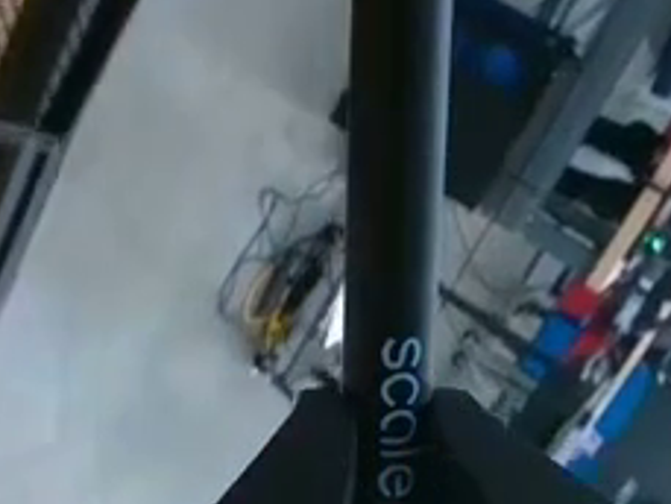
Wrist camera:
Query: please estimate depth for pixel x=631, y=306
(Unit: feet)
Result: 10.2 feet or so.
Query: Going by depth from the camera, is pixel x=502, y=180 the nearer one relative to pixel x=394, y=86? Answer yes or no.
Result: No.
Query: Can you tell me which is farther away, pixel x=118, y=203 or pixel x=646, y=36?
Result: Probably pixel x=646, y=36.
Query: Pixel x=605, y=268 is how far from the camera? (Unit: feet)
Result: The camera is 8.6 feet from pixel x=605, y=268.
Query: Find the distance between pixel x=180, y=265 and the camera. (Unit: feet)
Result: Around 8.3 feet.
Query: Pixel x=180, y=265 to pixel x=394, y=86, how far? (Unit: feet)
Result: Around 8.1 feet.
